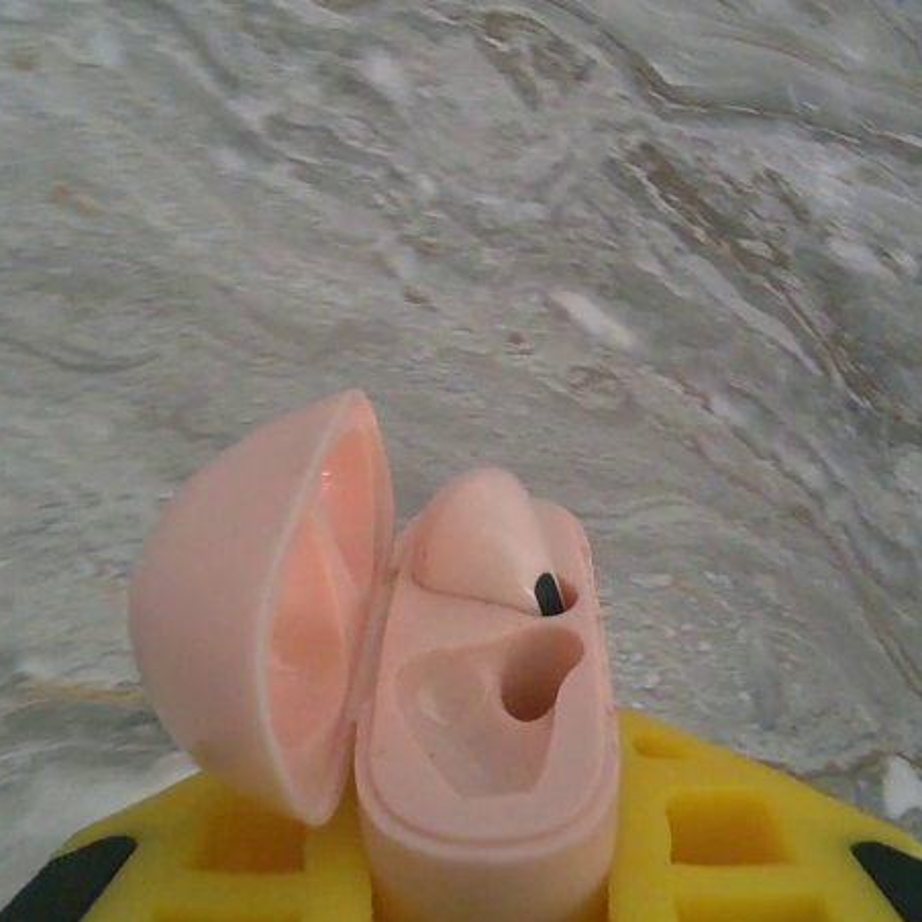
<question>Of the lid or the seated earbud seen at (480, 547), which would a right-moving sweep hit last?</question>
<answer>The seated earbud.</answer>
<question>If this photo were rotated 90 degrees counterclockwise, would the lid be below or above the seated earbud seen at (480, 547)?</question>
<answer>Below.</answer>
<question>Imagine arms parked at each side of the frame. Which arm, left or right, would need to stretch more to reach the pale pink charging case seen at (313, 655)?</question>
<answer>Right.</answer>
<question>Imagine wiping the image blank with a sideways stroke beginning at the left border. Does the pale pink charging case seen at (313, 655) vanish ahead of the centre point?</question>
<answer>Yes.</answer>
